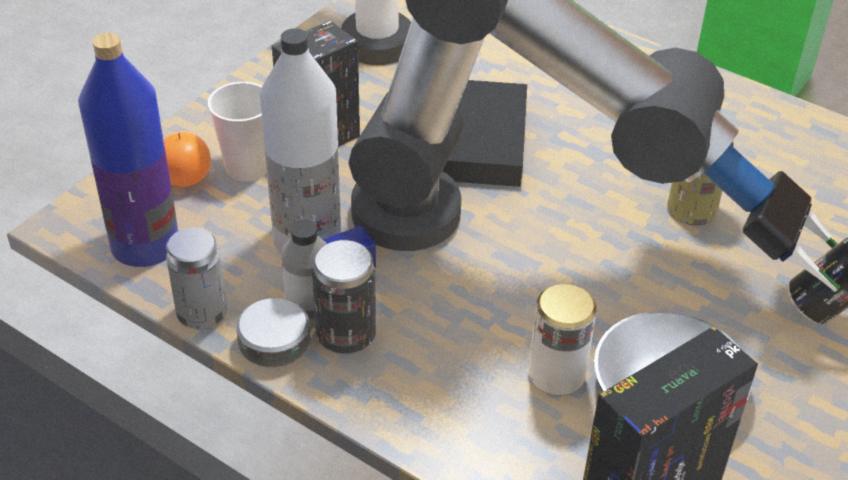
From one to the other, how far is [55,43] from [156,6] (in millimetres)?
273

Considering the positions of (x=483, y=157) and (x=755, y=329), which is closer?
(x=755, y=329)

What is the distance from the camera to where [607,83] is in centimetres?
137.8

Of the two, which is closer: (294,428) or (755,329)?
(755,329)

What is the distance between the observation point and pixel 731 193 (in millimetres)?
1436

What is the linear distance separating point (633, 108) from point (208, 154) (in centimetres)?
58.4

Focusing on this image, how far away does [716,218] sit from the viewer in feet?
5.38

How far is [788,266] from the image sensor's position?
157.6 centimetres

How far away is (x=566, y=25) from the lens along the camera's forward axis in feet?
4.42

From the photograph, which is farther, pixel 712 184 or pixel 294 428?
pixel 294 428

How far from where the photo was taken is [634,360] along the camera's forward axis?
4.763 feet

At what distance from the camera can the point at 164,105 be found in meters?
2.82

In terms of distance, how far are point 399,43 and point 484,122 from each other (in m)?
0.23

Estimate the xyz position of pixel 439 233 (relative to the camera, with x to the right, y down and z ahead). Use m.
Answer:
(0.020, -0.008, 1.577)

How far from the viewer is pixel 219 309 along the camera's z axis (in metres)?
1.47

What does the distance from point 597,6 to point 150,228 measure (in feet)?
6.22

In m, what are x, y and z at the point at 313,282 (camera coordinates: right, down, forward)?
(-0.125, 0.048, 1.401)

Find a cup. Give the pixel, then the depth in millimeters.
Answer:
(242,133), 1605 millimeters
